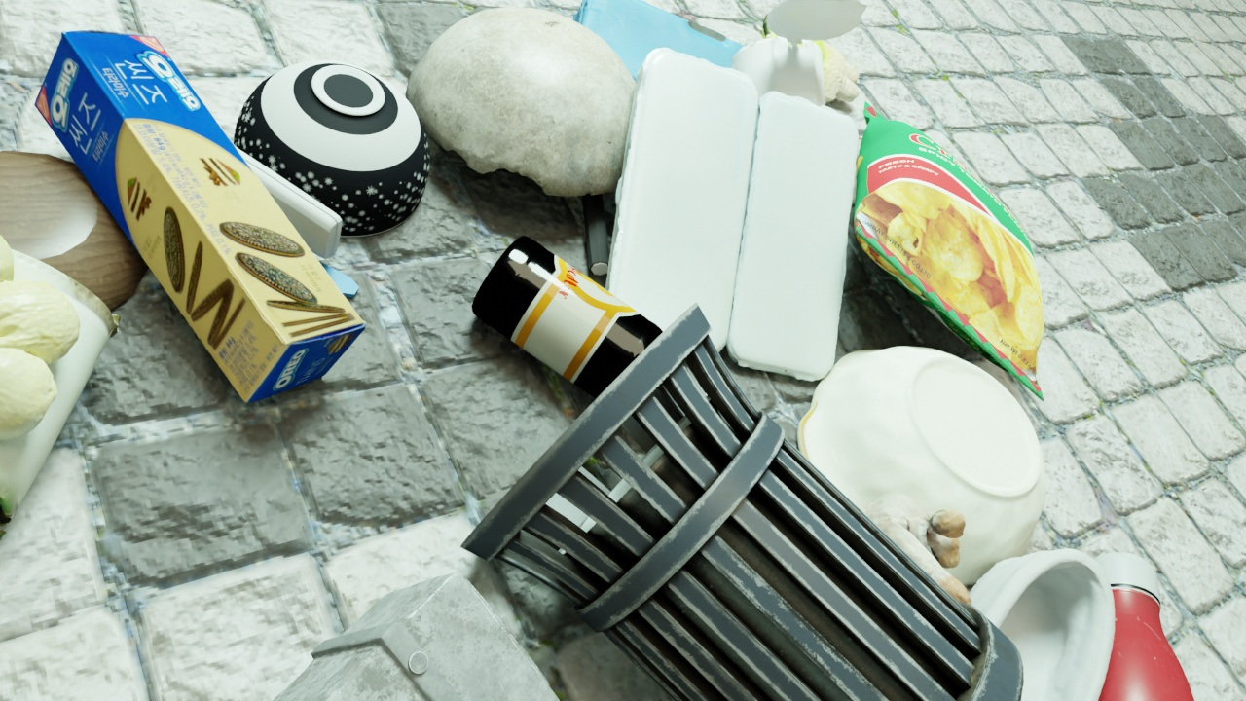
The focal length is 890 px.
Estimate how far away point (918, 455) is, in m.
0.60
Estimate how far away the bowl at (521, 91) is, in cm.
63.3
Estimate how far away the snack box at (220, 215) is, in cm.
47.0
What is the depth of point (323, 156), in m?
0.53
